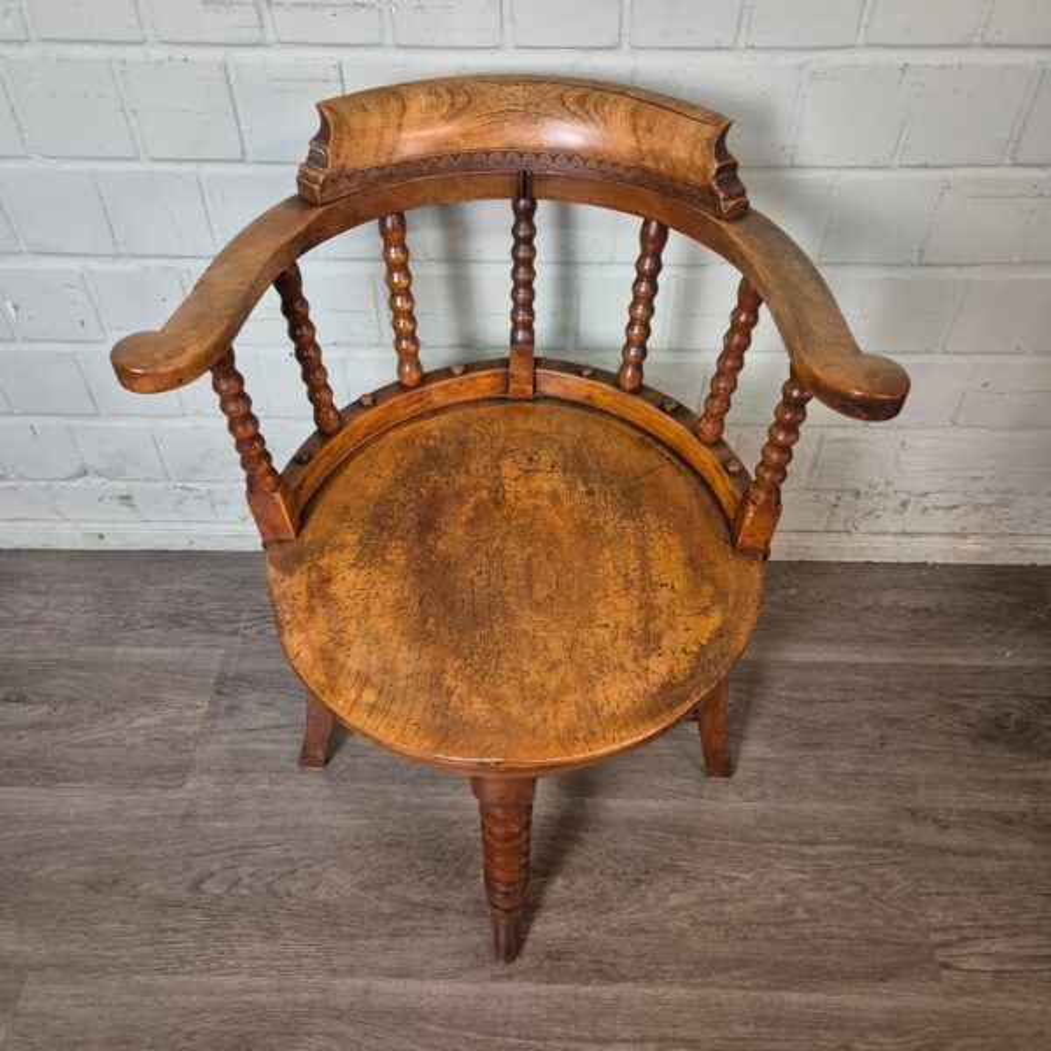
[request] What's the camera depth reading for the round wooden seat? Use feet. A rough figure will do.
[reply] 4 feet.
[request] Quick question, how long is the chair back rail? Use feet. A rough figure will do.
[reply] 2 feet.
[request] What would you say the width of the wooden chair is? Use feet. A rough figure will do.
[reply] 2 feet.
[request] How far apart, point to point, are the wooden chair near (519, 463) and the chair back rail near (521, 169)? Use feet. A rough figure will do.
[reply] 1 foot.
